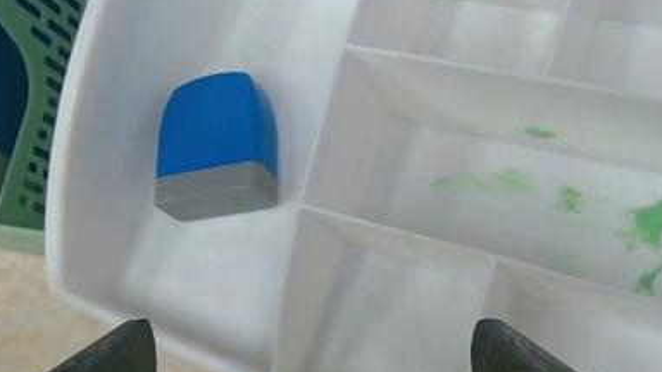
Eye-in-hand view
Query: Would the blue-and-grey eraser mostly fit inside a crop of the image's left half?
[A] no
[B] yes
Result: [B]
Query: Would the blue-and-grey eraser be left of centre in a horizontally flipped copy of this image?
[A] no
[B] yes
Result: [A]
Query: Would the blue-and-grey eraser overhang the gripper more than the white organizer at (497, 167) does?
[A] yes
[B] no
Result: [B]
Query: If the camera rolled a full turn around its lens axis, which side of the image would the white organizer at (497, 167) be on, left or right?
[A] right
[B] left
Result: [A]
